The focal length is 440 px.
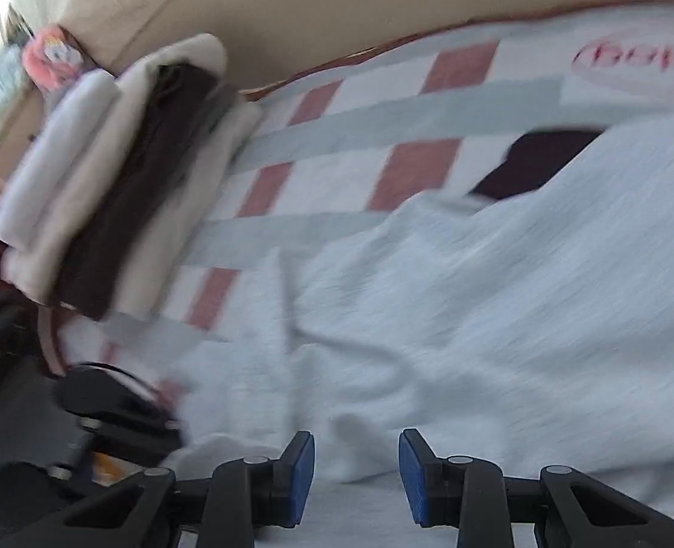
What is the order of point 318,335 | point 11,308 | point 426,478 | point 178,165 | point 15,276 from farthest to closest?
point 178,165 > point 15,276 > point 318,335 > point 11,308 > point 426,478

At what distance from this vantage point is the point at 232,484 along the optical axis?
7.7cm

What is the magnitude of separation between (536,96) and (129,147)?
454mm

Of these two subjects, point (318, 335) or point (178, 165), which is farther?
point (178, 165)

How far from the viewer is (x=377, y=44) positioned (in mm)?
464

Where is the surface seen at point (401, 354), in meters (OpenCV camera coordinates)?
(0.036, 0.045, 0.245)

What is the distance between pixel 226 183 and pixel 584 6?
1.579 ft

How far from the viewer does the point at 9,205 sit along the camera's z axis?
0.413 metres

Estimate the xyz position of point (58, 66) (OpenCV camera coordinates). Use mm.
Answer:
(-578, -455, 716)

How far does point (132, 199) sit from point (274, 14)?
11.26 inches

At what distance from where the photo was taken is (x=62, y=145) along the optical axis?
0.448 m

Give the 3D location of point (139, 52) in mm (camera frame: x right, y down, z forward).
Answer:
(-332, -384, 629)

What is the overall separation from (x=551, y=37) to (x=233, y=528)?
1.329 feet

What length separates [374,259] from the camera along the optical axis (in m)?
0.302

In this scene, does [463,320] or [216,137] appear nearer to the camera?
[463,320]

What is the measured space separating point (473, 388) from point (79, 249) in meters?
0.480

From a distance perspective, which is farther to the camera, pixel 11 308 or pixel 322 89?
pixel 322 89

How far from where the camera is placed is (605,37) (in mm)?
271

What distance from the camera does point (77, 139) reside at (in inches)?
18.09

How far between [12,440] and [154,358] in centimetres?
30.9

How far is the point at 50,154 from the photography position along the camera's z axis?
44.0 centimetres

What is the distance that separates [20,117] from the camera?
0.778 metres

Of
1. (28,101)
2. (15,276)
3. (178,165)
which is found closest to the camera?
(15,276)
